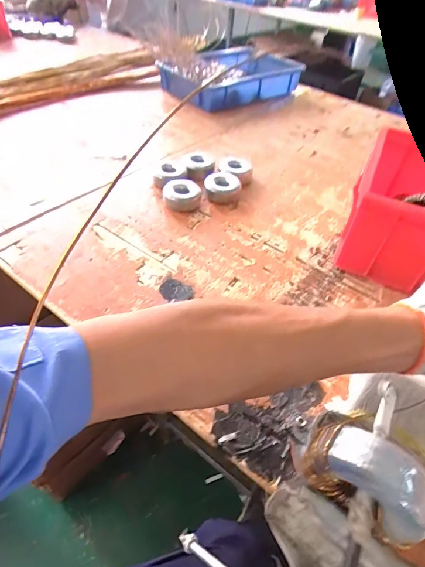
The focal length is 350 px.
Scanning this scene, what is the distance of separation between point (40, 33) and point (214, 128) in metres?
0.963

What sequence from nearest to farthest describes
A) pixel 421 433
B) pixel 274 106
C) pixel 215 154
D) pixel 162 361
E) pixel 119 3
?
1. pixel 162 361
2. pixel 421 433
3. pixel 215 154
4. pixel 274 106
5. pixel 119 3

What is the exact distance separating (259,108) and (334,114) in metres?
0.229

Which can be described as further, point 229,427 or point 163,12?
point 163,12

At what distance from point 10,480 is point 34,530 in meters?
1.005

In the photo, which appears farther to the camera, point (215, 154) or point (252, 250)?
point (215, 154)

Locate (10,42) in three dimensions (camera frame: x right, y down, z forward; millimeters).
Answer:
(-758, -905, 1304)

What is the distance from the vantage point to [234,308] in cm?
25.5

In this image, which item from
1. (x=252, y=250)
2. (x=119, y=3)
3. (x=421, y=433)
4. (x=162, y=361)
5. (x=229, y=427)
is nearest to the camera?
(x=162, y=361)

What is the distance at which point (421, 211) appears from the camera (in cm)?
46.6

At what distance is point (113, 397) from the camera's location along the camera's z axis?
8.81 inches

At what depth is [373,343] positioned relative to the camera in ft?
0.866

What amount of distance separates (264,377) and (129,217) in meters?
0.481

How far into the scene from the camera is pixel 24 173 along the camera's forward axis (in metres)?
0.754

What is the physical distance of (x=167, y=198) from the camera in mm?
669

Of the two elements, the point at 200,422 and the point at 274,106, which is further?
the point at 274,106

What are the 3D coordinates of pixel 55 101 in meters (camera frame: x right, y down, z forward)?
(-0.460, -0.534, 1.017)

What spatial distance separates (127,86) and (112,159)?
1.591 feet

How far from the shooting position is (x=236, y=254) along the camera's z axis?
1.968 feet

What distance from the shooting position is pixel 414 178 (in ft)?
2.255

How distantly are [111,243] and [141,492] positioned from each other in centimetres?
79.5

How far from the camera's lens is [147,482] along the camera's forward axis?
40.52 inches

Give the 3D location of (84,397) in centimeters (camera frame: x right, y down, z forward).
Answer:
(-8.0, 7.1, 21.7)
